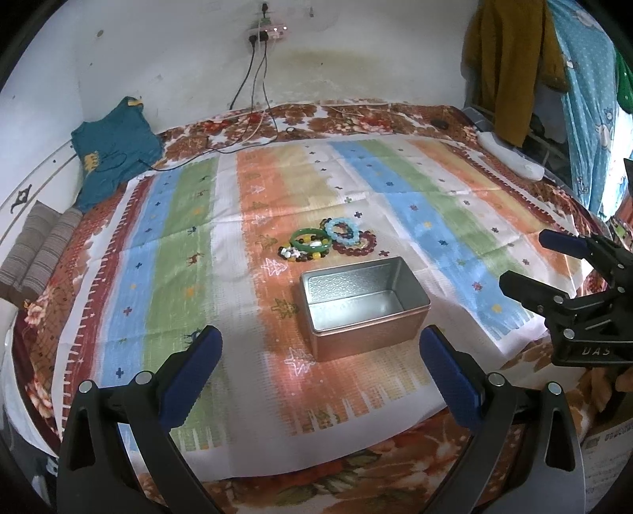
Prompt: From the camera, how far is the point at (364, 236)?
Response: About 0.447 meters from the camera.

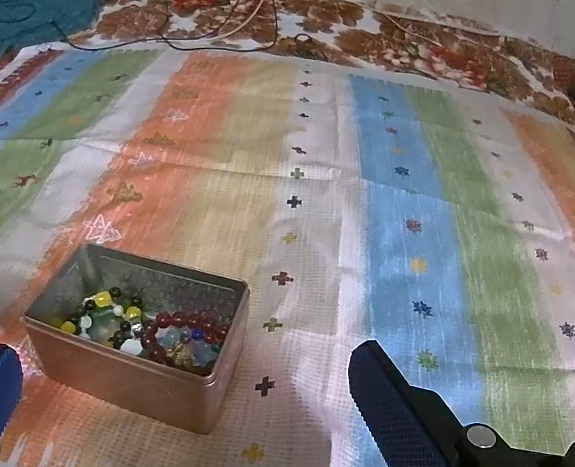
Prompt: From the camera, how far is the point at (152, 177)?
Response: About 0.489 meters from the camera.

